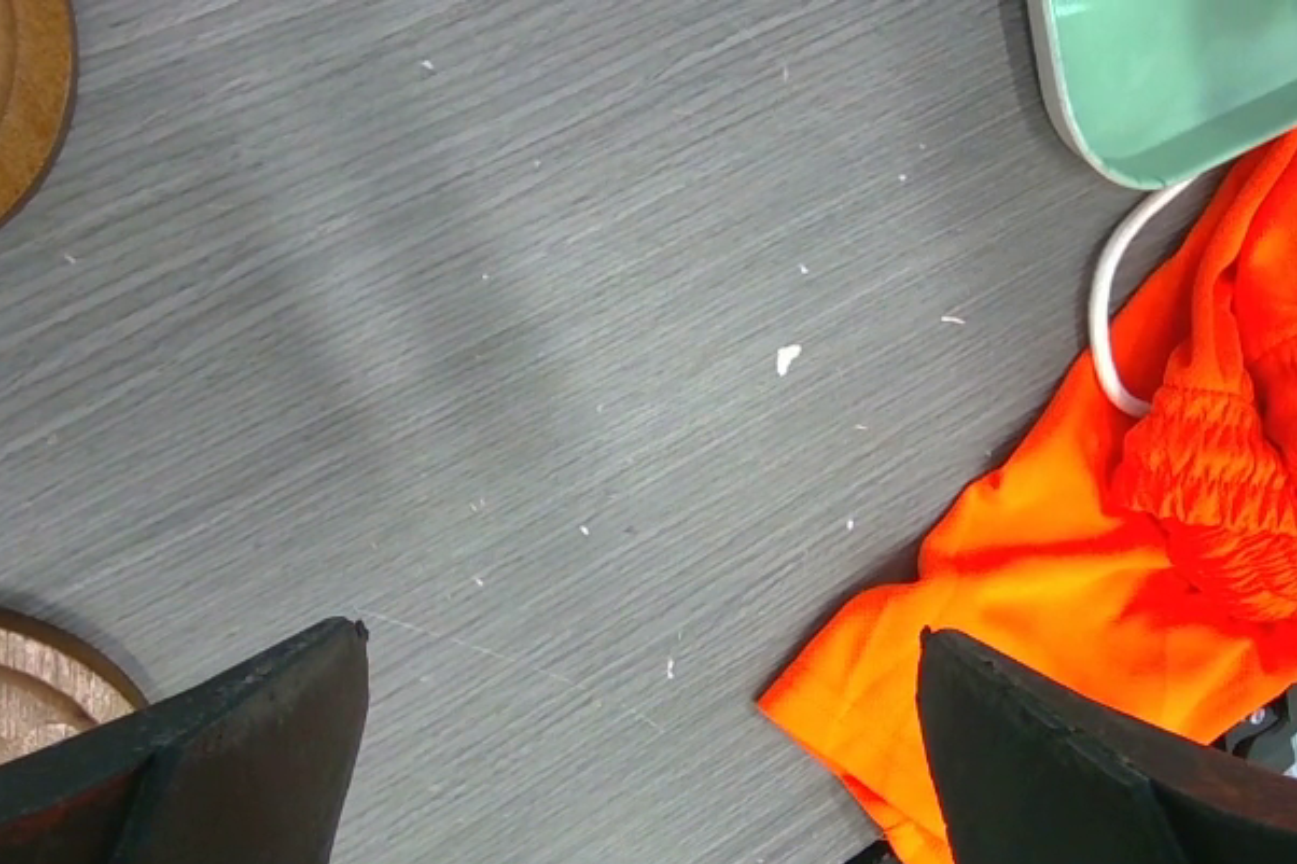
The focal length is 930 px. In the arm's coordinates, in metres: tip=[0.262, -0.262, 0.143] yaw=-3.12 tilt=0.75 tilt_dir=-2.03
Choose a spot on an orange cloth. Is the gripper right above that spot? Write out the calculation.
Orange cloth: at (1190, 544)
Where the gripper would land: (465, 496)
Offset right in the image ≈ 0.257 m
Offset up in the image ≈ -0.031 m
Image right, in the arm's axes = (cos(yaw), sin(yaw)) = (cos(-3.12), sin(-3.12)) = (-1.000, -0.022)
Image up, in the arm's axes = (-sin(yaw), cos(yaw)) = (0.022, -1.000)
Move = offset right * image right + offset up * image up = 0.257 * (-1.000, -0.022) + (-0.031) * (0.022, -1.000) = (-0.258, 0.025) m
Goal = tip + move = (0.262, -0.262) + (-0.258, 0.025) = (0.004, -0.237) m
Length of the move = sqrt((-0.258)^2 + 0.025^2) = 0.259 m
Lined up (within 0.02 m)? 0.259 >= 0.02, so no
